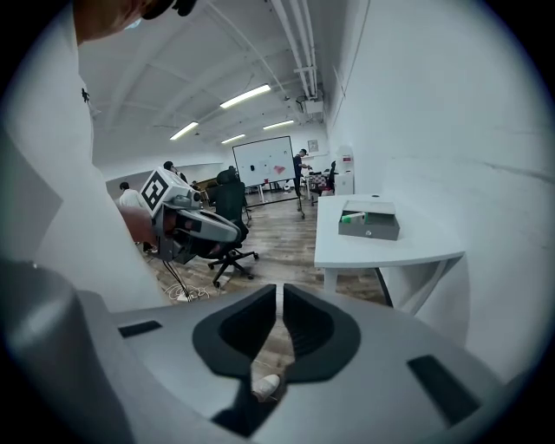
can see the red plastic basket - NO
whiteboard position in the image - (269, 165)
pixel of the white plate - White plate not found
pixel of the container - (368, 220)
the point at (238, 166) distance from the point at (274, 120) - 3.44 metres
